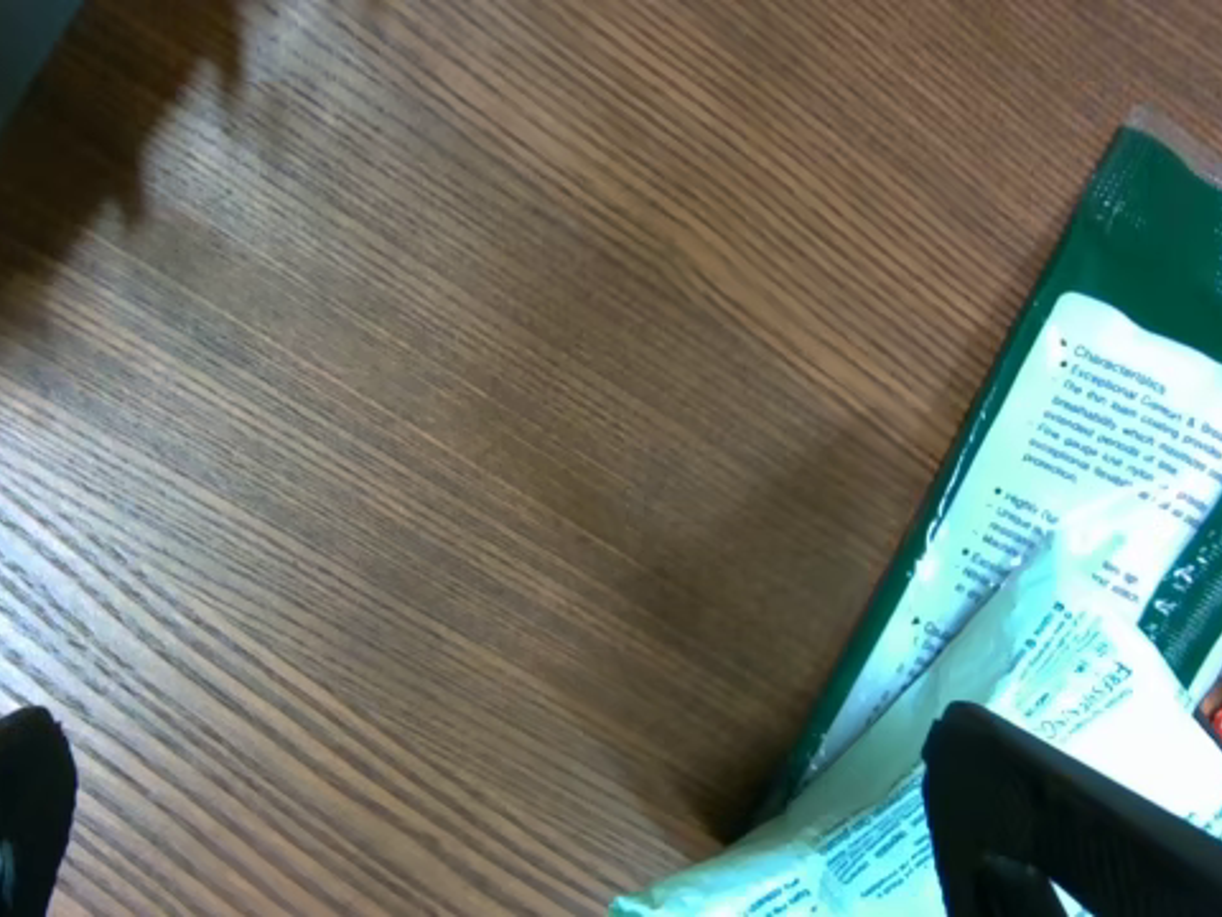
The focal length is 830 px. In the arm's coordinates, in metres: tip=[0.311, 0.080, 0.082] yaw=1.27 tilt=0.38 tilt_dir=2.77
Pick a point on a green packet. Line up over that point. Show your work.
Green packet: at (1149, 390)
Where the gripper would land: (488, 577)
Error right in the image ≈ 0.142 m
Error up in the image ≈ 0.044 m
Image right, in the arm's axes = (cos(yaw), sin(yaw)) = (cos(1.27), sin(1.27)) = (0.296, 0.955)
Image up, in the arm's axes = (-sin(yaw), cos(yaw)) = (-0.955, 0.296)
Move = error right · image right + error up · image up = 0.142 · (0.296, 0.955) + 0.044 · (-0.955, 0.296) = (0.000, 0.149) m
Target = tip + move = (0.311, 0.080) + (0.000, 0.149) = (0.311, 0.229) m
Length of the move = √(0.000² + 0.149²) = 0.149 m
Lined up already (within 0.02 m)? 0.149 ≥ 0.02, so no
